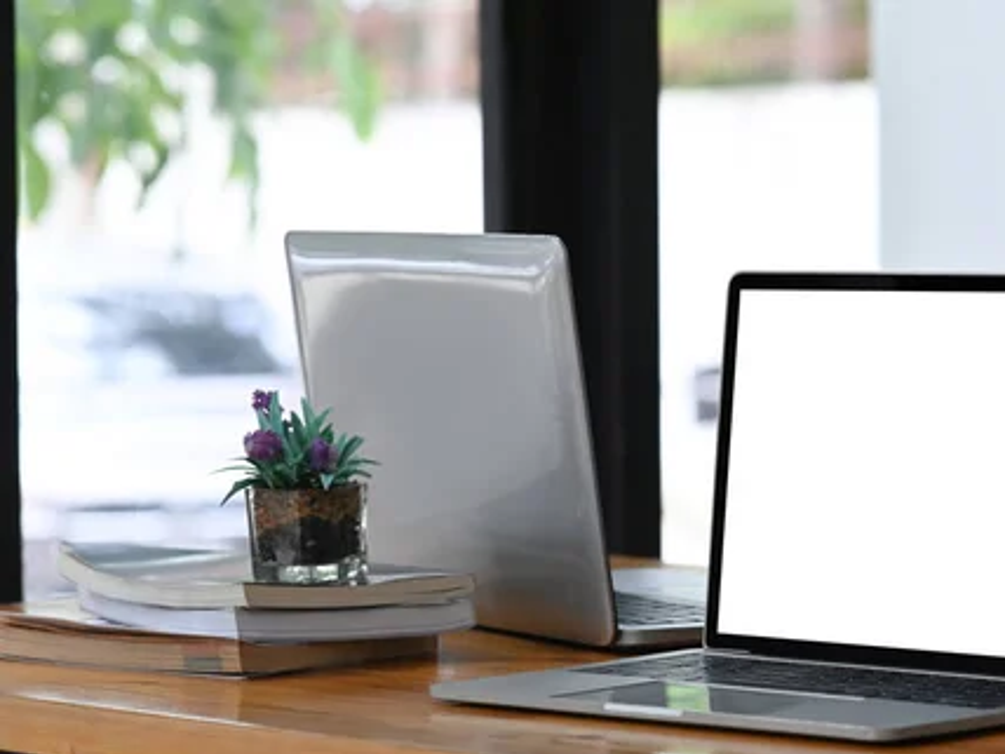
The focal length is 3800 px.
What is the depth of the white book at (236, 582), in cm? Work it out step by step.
Endpoints: (60, 571), (471, 595)
Physical size ≈ 24.3 cm
Size in the image = sqrt((471 - 60)^2 + (595 - 571)^2) = 412 px
Distance from the camera = focal length * physical size / size in the image = 3800 * 24.3 / 412 = 224.1 cm
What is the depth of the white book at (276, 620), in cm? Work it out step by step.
Endpoints: (94, 615), (473, 622)
Physical size ≈ 22.2 cm
Size in the image = sqrt((473 - 94)^2 + (622 - 615)^2) = 379 px
Distance from the camera = focal length * physical size / size in the image = 3800 * 22.2 / 379 = 222.6 cm
